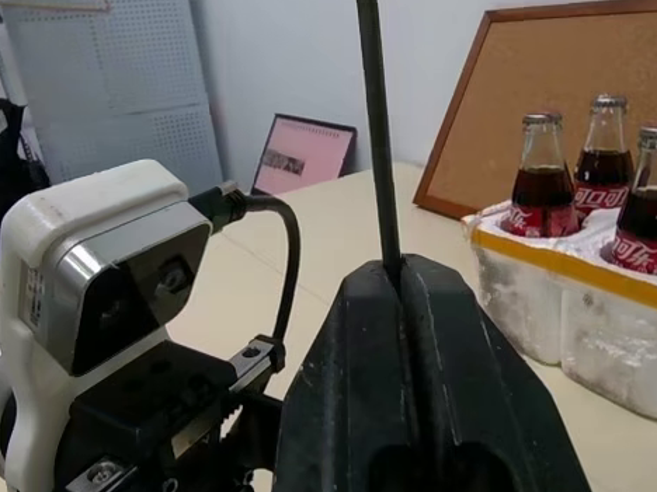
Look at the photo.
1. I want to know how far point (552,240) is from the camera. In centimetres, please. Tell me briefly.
From the lens, point (552,240) is about 39.2 centimetres away.
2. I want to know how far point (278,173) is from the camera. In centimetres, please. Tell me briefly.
From the lens, point (278,173) is about 130.2 centimetres away.
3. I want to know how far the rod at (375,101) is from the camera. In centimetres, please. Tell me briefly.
From the lens, the rod at (375,101) is about 10.2 centimetres away.
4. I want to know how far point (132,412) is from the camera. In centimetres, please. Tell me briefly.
From the lens, point (132,412) is about 15.1 centimetres away.
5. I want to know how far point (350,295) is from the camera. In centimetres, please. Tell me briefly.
From the lens, point (350,295) is about 8.0 centimetres away.
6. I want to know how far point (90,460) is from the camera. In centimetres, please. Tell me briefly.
From the lens, point (90,460) is about 15.3 centimetres away.
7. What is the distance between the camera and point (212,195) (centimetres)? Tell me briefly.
Point (212,195) appears at a camera distance of 17.4 centimetres.
